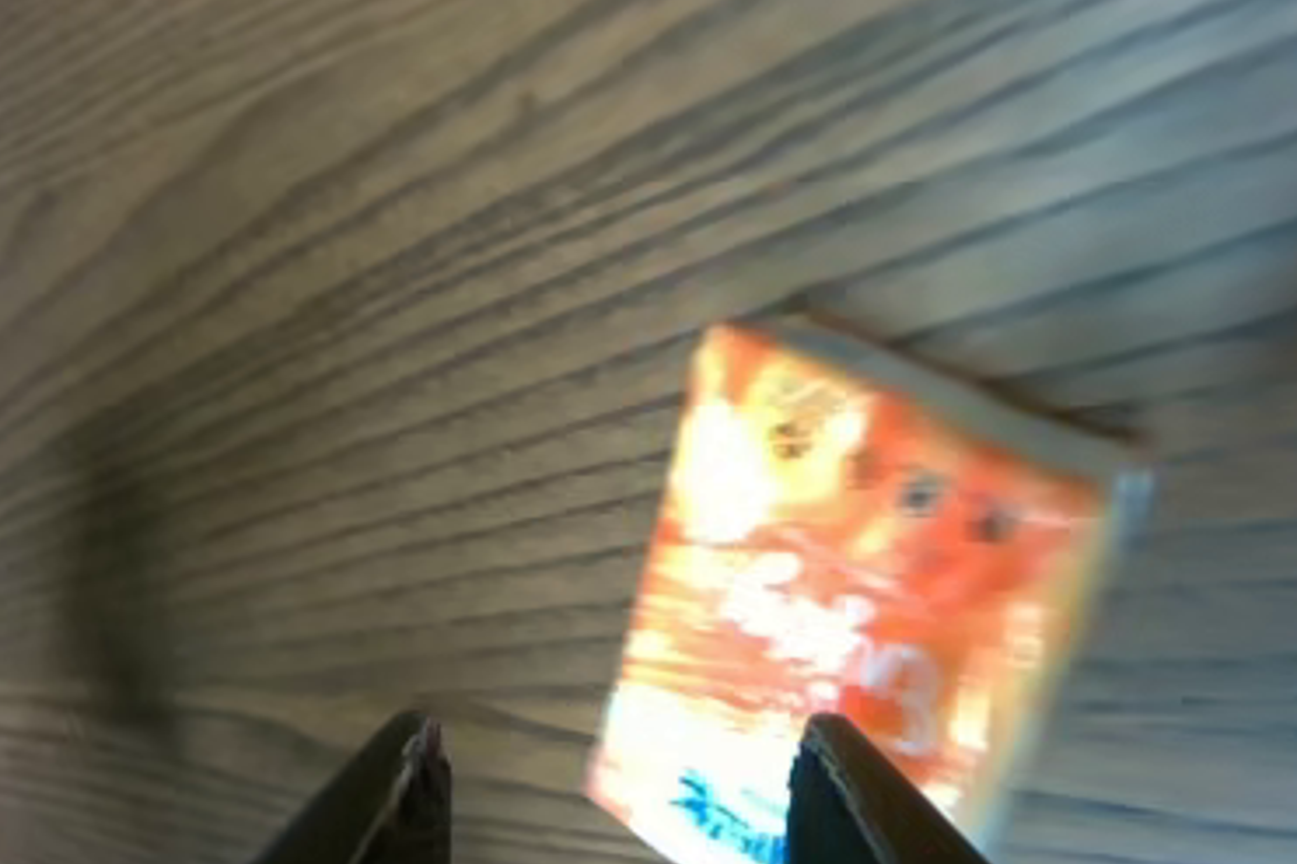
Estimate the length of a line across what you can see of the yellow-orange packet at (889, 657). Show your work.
Real size ≈ 5.3 cm
Endpoints: (647, 562), (1037, 716)
Size in pixels = √((1037 - 647)² + (716 - 562)²) = 419 px
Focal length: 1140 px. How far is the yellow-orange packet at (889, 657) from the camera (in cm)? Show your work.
Distance from the camera = focal length · real size / size in pixels = 1140 · 5.3 / 419 = 14.4 cm
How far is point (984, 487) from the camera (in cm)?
13.5
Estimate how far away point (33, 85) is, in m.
0.261
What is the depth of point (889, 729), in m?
0.142
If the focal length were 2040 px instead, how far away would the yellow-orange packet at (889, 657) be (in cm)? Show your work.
Distance from the camera = focal length · real size / size in pixels = 2040 · 5.3 / 419 = 25.8 cm
